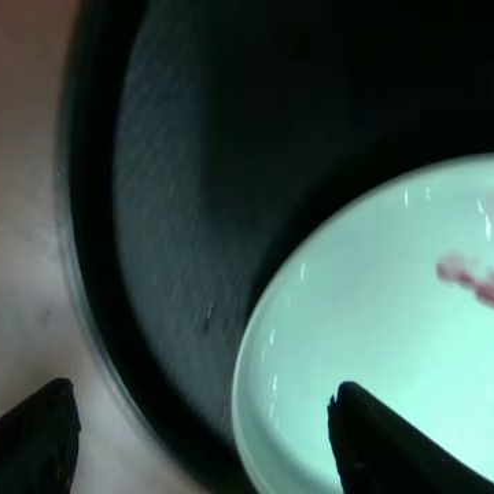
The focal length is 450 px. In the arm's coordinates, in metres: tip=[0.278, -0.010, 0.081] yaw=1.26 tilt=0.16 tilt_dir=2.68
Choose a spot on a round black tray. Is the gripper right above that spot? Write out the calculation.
Round black tray: at (253, 107)
Going straight down, the gripper lands at: (196, 268)
Gap right in the image ≈ 0.020 m
Gap up in the image ≈ 0.062 m
Image right, in the arm's axes = (cos(yaw), sin(yaw)) = (cos(1.26), sin(1.26)) = (0.306, 0.952)
Image up, in the arm's axes = (-sin(yaw), cos(yaw)) = (-0.952, 0.306)
Move = gap right × image right + gap up × image up = 0.020 × (0.306, 0.952) + 0.062 × (-0.952, 0.306) = (-0.053, 0.038) m
New position = tip + move = (0.278, -0.010) + (-0.053, 0.038) = (0.225, 0.028) m
Length of the move = √((-0.053)² + 0.038²) = 0.065 m
Lined up (within 0.02 m)? 0.065 ≥ 0.02, so no
